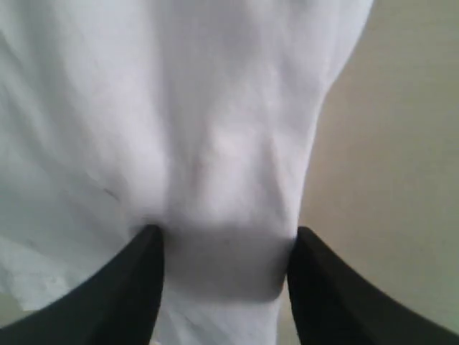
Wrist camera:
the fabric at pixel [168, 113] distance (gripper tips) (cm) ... 5.1
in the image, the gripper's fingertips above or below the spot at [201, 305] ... above
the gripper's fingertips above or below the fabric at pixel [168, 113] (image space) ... below
